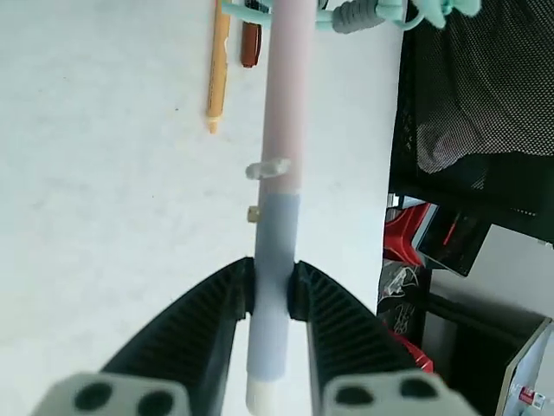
For the spot at pixel 454,366 versus the spot at pixel 71,183, the deeper object is the spot at pixel 454,366.
Of the spot at pixel 440,345 and the spot at pixel 185,41, the one with the larger depth is the spot at pixel 440,345.
From the spot at pixel 60,258 to the spot at pixel 454,366 it is 231.2 cm.
Relative to the camera, the spot at pixel 60,258 sits at a depth of 27.5 cm.
In this image, the depth of the spot at pixel 92,186 is roughly 27.9 cm.
From the look of it, the spot at pixel 86,79 is 26.0 cm from the camera.
